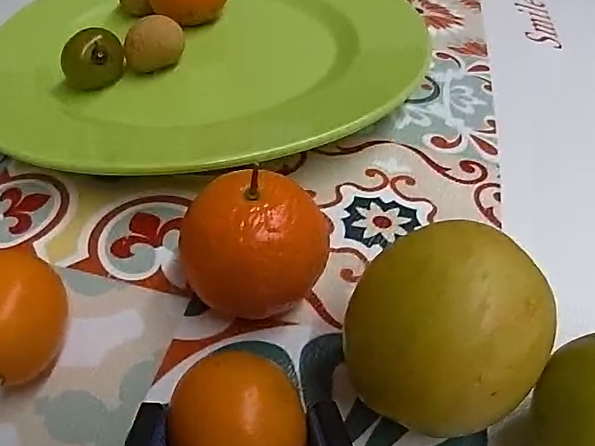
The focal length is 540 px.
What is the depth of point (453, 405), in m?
0.104
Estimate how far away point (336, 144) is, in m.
0.200
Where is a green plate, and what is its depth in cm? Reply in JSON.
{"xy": [313, 51], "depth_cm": 23.4}
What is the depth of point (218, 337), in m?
0.150
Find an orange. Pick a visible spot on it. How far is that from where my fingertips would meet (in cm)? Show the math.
Where the fingertips would meet: pixel (241, 422), depth ~ 12.9 cm
Orange: pixel (236, 423), depth ~ 10.5 cm
Forward = object depth - fingertip depth = 10.5 - 12.9 = -2.4 cm
Right of the fingertips ~ -0.1 cm
Down from the fingertips ~ -0.7 cm
Straight-line distance = sqrt(forward**2 + right**2 + down**2) = sqrt((-2.4)**2 + (-0.1)**2 + (-0.7)**2) = 2.5 cm
